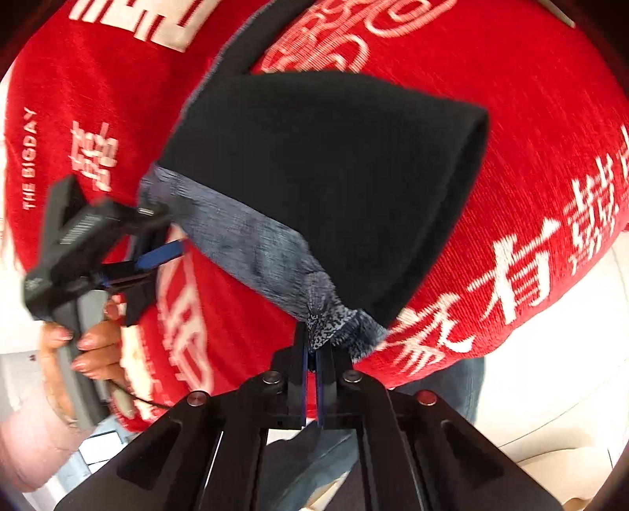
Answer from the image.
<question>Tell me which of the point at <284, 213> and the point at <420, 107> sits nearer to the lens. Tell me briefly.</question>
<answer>The point at <420, 107> is closer to the camera.</answer>
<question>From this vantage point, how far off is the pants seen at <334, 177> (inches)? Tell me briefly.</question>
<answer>About 5.2 in from the camera.</answer>
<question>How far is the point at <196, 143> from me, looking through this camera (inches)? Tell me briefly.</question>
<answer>That's 8.2 in.</answer>
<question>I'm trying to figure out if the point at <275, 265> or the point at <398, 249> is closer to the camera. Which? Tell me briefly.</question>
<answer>Looks like the point at <398, 249>.</answer>
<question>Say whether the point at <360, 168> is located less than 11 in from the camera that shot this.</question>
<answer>yep</answer>
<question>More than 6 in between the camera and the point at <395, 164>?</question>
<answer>nope</answer>
